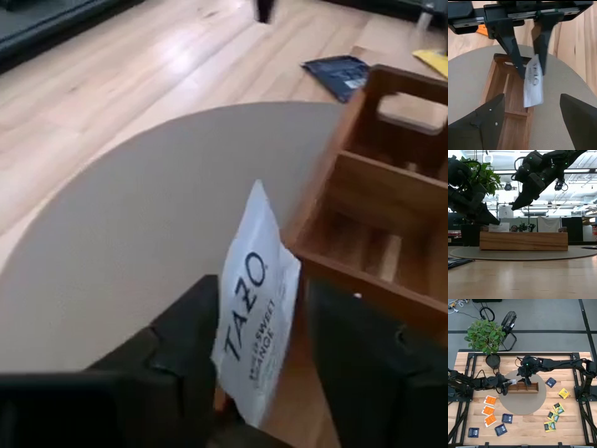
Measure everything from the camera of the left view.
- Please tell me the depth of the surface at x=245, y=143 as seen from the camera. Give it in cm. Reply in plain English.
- The surface at x=245, y=143 has a depth from the camera of 29.3 centimetres.
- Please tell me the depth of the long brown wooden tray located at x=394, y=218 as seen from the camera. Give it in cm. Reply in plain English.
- The long brown wooden tray located at x=394, y=218 has a depth from the camera of 21.7 centimetres.
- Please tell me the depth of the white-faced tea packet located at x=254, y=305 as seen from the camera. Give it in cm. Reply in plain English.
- The white-faced tea packet located at x=254, y=305 has a depth from the camera of 10.4 centimetres.
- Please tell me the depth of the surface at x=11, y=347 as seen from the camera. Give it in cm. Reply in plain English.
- The surface at x=11, y=347 has a depth from the camera of 17.5 centimetres.
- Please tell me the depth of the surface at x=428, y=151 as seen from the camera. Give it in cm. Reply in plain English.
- The surface at x=428, y=151 has a depth from the camera of 26.3 centimetres.
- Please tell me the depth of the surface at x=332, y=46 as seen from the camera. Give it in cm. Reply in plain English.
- The surface at x=332, y=46 has a depth from the camera of 42.7 centimetres.
